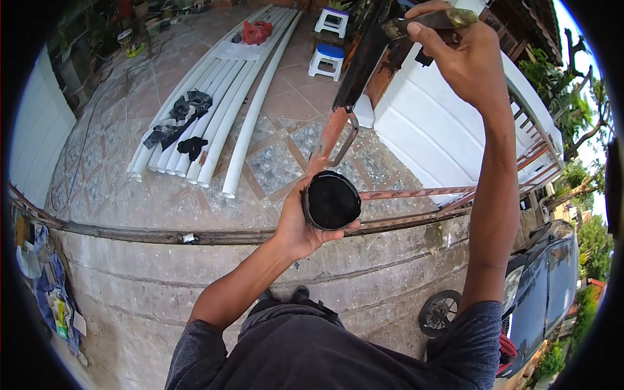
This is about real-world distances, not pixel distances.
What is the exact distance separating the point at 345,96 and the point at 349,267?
4.382 ft

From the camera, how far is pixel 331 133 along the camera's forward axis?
0.41 meters

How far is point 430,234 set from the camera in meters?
1.63

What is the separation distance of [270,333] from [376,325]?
4.599 ft

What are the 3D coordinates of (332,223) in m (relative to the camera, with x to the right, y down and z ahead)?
(0.023, 0.048, 0.274)

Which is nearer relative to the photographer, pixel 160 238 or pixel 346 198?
pixel 346 198

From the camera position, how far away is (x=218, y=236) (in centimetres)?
132.6

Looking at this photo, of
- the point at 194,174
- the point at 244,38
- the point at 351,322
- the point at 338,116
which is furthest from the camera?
the point at 244,38

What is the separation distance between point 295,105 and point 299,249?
1.58 metres

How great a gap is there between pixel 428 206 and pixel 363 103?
1140 mm

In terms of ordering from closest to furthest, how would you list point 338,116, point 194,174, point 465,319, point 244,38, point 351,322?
point 465,319
point 338,116
point 194,174
point 351,322
point 244,38

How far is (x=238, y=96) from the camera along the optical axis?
4.677 ft

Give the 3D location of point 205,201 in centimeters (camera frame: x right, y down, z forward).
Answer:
(-77.8, 9.2, 126.7)

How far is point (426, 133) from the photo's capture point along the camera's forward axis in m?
1.33

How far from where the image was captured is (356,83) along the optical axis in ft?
0.98

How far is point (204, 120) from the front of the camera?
4.146 ft

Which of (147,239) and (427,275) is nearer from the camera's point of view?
(147,239)

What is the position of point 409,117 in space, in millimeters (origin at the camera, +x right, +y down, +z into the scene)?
(708, -534, 1332)

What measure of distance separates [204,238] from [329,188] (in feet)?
4.45

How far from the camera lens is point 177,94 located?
1.18m

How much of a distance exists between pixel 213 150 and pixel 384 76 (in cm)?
148.2

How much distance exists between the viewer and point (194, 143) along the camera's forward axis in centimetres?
111.6

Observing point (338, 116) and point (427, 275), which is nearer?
point (338, 116)
